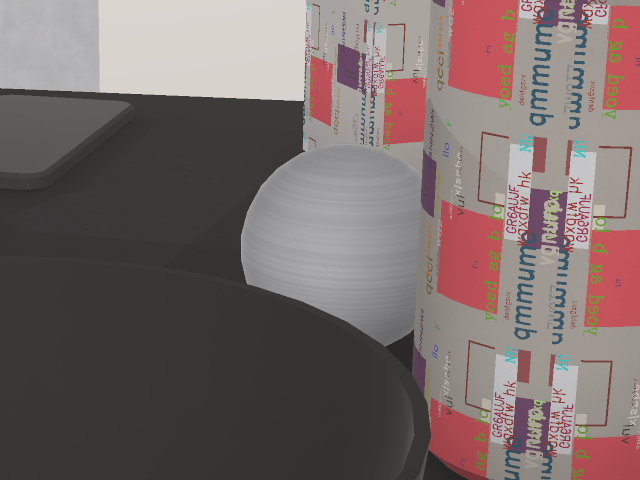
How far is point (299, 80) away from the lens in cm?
198.9

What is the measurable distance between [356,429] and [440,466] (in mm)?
100

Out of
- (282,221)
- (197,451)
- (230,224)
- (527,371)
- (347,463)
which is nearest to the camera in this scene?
(347,463)

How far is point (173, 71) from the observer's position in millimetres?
1997

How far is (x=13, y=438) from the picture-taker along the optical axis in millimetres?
358

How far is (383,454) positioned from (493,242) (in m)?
0.089

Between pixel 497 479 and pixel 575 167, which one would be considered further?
pixel 497 479

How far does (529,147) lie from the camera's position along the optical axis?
1.185ft

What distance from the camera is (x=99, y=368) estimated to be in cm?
36.1

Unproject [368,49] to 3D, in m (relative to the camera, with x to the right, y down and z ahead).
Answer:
(0.021, -0.084, 0.668)

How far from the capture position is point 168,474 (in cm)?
34.8

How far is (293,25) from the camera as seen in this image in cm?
196.9

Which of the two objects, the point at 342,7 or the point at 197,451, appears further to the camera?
the point at 342,7

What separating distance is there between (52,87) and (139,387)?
12.542 ft

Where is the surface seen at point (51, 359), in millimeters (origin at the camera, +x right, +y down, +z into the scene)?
(-64, 29, 362)

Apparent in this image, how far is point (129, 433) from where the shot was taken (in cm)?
35.6
